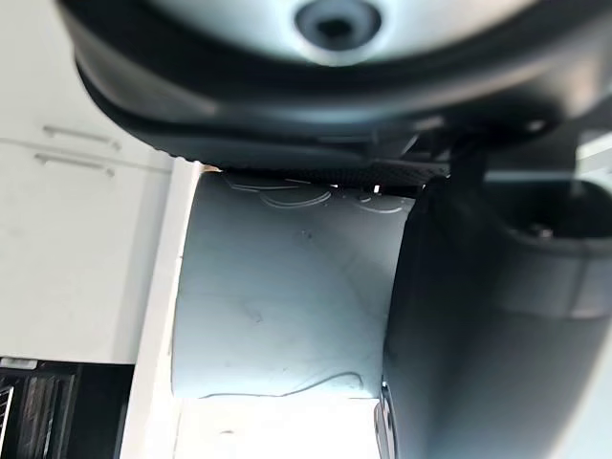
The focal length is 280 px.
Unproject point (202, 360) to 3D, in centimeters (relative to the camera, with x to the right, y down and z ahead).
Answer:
(-2.7, 2.7, 6.7)

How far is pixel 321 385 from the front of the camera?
0.222 feet

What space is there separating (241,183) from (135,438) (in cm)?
68.8

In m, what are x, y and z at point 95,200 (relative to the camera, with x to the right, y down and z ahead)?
(-0.442, -0.089, 0.564)

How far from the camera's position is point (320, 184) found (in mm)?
79

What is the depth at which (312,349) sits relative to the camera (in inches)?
2.66

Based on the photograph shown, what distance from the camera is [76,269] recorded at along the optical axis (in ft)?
1.80

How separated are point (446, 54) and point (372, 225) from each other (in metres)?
0.04

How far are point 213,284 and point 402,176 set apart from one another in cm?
5.2

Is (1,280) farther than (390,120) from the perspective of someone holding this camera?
Yes

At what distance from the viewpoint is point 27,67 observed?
1.757ft

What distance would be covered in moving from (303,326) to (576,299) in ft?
0.16

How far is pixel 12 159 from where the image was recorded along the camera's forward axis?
1.723 feet

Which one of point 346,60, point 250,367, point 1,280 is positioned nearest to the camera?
point 346,60

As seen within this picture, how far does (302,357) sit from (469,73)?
6.3 centimetres

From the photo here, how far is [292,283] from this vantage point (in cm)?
6.8

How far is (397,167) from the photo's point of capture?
6.2 cm

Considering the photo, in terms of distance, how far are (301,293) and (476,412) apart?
0.04m

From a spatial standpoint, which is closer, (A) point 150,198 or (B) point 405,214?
(B) point 405,214

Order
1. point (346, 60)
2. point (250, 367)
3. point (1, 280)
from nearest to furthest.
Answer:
1. point (346, 60)
2. point (250, 367)
3. point (1, 280)

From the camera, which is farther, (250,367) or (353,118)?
(250,367)

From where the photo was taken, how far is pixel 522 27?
36mm

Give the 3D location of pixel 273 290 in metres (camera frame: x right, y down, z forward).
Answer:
(-0.011, 0.011, 0.068)
